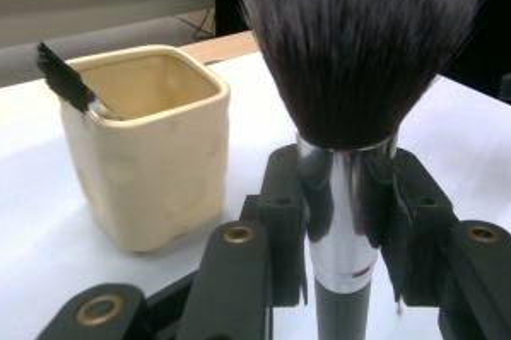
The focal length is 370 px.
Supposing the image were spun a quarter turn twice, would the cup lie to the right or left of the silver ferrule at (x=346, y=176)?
right
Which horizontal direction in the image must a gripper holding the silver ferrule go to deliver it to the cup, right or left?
left
